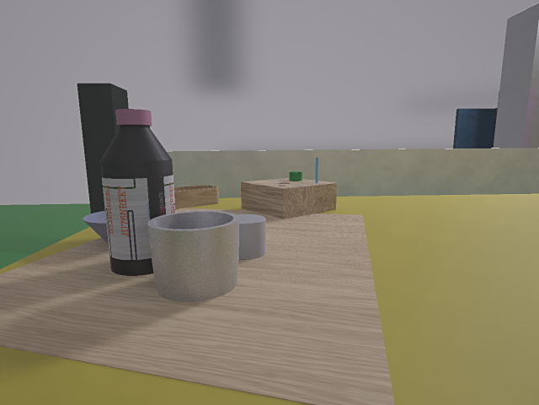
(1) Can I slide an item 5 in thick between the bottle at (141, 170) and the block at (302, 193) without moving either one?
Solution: yes
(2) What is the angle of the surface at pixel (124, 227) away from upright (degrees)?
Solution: 0 degrees
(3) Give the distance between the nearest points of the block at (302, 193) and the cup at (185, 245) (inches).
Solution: 9 in
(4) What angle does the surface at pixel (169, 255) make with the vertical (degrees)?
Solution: 2 degrees
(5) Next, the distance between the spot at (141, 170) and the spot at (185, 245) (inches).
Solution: 4 in
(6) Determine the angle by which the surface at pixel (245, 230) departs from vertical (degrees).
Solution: 0 degrees
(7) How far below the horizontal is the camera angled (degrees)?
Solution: 10 degrees
